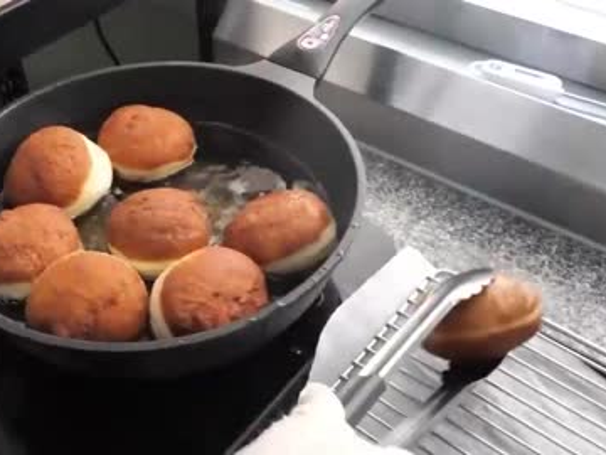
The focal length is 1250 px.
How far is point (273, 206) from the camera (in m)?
0.91
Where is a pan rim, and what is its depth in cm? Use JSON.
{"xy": [140, 344], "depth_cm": 80.9}
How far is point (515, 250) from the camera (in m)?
1.08
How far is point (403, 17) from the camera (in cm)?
119.2
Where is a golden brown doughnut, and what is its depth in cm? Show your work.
Pixel: (90, 299)
Edge pixels: (29, 297), (147, 302)
Span in pixels = √((147 - 29)² + (302 - 297)²) = 118 px
Actual span ≈ 8.1 cm
Distance = focal length · actual span / span in pixels = 1250 · 8.1 / 118 = 85.8 cm
